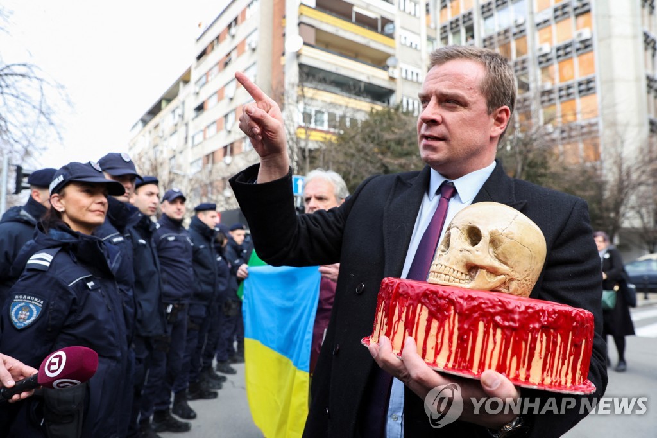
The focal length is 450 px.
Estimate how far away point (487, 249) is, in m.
1.207
